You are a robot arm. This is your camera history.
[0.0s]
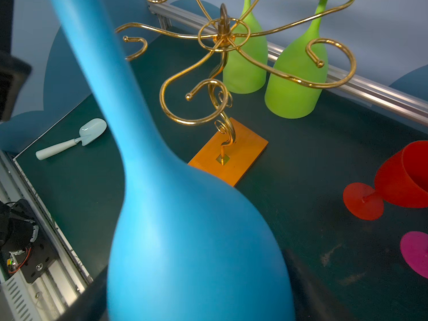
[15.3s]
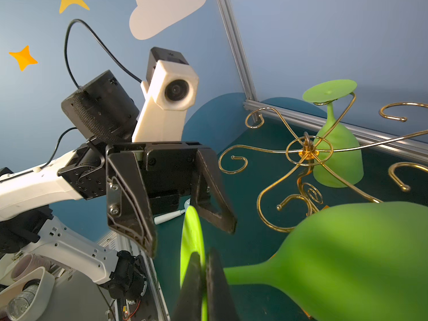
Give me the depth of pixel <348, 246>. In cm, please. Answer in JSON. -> {"result_cm": 12}
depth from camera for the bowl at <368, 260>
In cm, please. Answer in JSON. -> {"result_cm": 11}
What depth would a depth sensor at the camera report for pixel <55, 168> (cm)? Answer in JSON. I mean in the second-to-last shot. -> {"result_cm": 52}
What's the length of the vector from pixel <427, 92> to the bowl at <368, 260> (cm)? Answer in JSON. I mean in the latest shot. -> {"result_cm": 52}
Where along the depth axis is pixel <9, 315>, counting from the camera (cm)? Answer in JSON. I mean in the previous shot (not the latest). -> {"result_cm": 39}
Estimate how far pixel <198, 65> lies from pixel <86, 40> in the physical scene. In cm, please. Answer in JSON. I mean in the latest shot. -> {"result_cm": 38}
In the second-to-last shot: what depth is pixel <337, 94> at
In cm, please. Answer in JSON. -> {"result_cm": 55}
